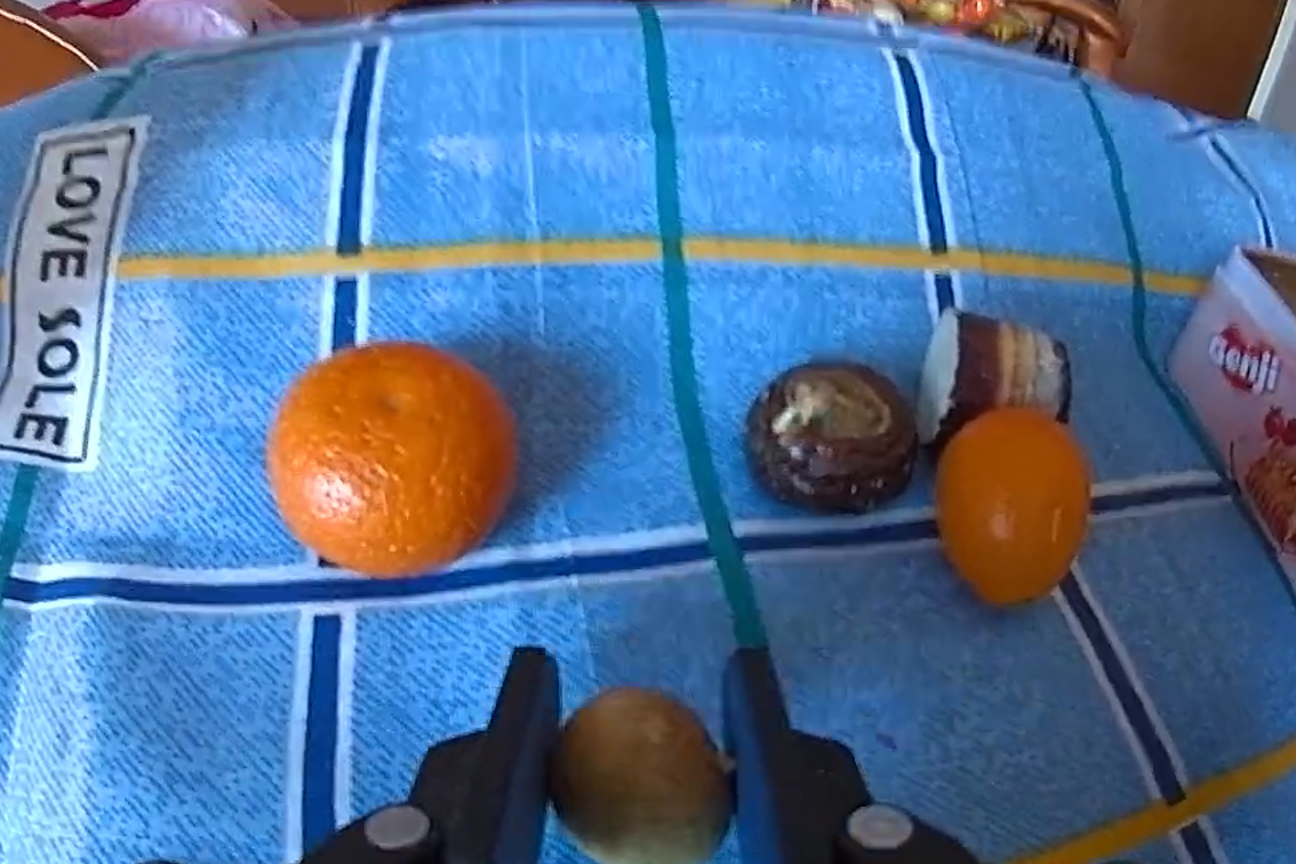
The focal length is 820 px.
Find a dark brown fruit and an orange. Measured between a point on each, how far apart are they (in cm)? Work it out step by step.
Dark brown fruit: pixel (830, 431), depth: about 16.3 cm
Orange: pixel (392, 443), depth: about 13.4 cm
Difference across the image: about 8.1 cm
Depth difference = 16.3 - 13.4 = 2.9 cm
Straight-line distance = sqrt(difference across the image^2 + depth difference^2) = sqrt(8.1^2 + 2.9^2) = 8.6 cm
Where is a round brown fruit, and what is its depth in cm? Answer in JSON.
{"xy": [644, 799], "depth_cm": 9.9}
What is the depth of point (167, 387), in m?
0.161
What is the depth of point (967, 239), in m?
0.216
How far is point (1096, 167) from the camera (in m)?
0.228
